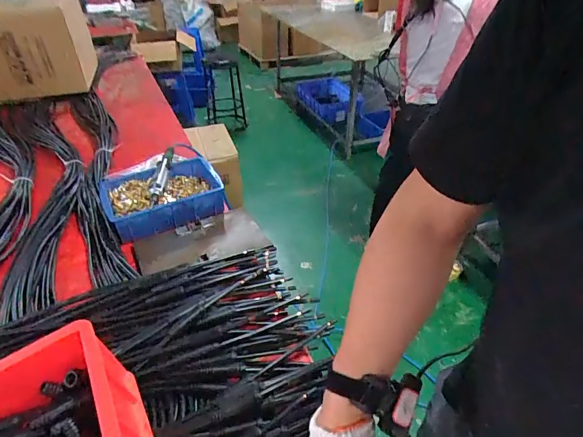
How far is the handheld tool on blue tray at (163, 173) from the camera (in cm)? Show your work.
Edge pixels: (171, 146), (151, 207)
Physical size ≈ 18.1 cm
Size in the image = √((171 − 151)² + (207 − 146)²) = 64 px
Focal length ≈ 390 px
Depth = focal length × physical size ÷ size in the image = 390 × 18.1 ÷ 64 = 110.3 cm
